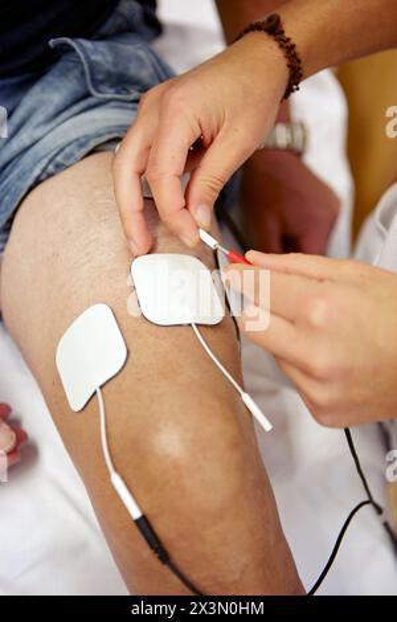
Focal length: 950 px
The black cable at pixel [336, 547] is at a depth of 557 millimetres.
The white cable at pixel [111, 467] is at a depth of 489 millimetres.
The electrode pad on knee at pixel [184, 305] is at a depth of 527 millimetres.
The wristwatch is at a depth of 781 millimetres.
The spot at pixel [343, 23] is at a depth of 619 millimetres.
The spot at pixel [32, 318] is at a depth of 561 millimetres.
The 3D distance between the spot at pixel [343, 23] and the electrode pad on knee at pixel [184, 305] comes to 230 millimetres.
